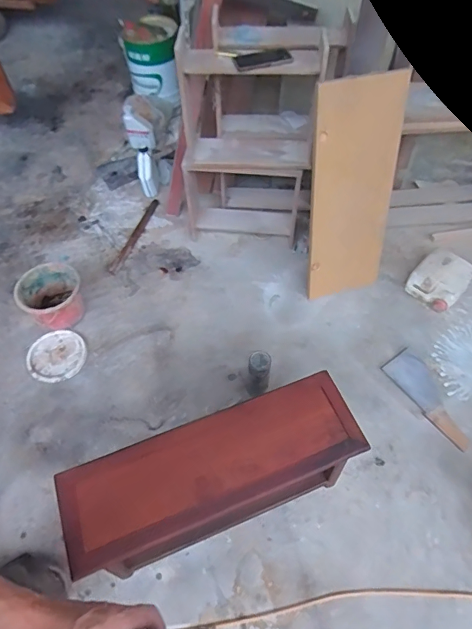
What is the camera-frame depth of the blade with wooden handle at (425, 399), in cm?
142.1
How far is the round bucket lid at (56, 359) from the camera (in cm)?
151.5
